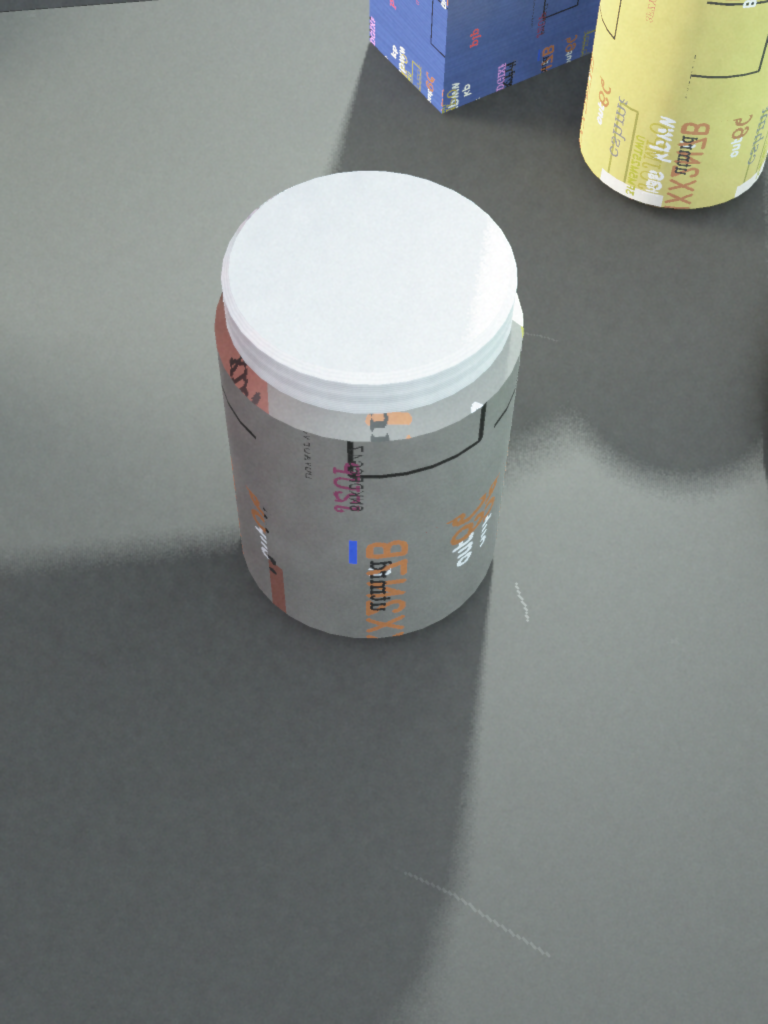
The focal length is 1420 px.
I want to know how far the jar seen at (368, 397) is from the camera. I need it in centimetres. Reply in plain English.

Somewhere near 34.2 centimeters.

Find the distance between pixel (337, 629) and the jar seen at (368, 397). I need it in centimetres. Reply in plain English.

Around 10.6 centimeters, point to point.

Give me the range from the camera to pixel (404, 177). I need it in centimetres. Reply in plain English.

The camera is 37.7 centimeters from pixel (404, 177).

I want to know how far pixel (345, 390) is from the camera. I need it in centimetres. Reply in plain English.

About 34.0 centimeters from the camera.

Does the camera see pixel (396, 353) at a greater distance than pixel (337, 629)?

Nope

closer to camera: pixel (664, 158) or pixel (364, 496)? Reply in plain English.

It looks like pixel (364, 496) is nearer.

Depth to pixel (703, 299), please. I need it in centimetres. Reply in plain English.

Close to 52.0 centimeters.

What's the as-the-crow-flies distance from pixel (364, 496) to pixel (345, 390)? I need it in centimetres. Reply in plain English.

My estimate is 3.9 centimeters.

